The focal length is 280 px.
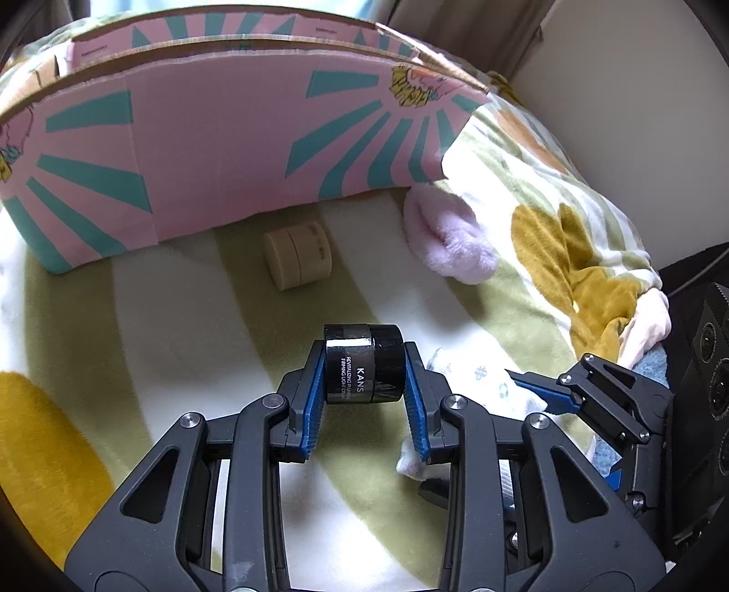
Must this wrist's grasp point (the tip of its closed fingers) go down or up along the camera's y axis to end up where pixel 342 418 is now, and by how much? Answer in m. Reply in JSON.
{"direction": "down", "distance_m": 0.034}

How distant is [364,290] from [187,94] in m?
0.141

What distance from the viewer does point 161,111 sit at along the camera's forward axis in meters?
0.070

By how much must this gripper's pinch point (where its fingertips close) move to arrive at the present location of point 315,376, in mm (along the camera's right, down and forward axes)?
(-17, 0, -37)

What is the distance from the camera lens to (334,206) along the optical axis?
19.0 centimetres

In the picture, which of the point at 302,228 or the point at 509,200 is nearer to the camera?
the point at 302,228

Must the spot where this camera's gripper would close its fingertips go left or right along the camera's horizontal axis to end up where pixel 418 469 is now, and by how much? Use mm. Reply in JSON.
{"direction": "right", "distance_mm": 22}

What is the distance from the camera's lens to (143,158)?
0.082 m

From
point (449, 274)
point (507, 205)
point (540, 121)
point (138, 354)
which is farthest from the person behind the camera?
point (540, 121)

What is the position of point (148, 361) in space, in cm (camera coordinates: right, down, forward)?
(-10.3, 3.9, 10.0)

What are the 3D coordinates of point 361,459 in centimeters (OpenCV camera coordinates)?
(-0.2, 8.6, 11.4)

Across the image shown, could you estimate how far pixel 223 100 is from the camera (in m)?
0.085

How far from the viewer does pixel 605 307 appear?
0.270 meters

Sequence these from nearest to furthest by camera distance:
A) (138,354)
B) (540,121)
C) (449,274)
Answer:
(138,354), (449,274), (540,121)

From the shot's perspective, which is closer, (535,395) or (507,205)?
(535,395)

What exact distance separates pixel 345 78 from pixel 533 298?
0.708 feet

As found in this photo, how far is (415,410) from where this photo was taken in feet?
0.268

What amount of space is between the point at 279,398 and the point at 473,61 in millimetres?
1409

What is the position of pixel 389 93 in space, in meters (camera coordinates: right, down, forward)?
(0.013, -0.102, 0.131)

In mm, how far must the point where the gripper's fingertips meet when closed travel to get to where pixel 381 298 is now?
49

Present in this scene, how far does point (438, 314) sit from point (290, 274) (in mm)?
100

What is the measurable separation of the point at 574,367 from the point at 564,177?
443mm

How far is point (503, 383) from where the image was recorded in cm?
11.0

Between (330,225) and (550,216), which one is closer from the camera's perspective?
(330,225)

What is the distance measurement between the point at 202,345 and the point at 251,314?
0.103ft

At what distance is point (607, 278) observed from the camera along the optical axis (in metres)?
0.301

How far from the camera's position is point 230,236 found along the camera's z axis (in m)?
0.151
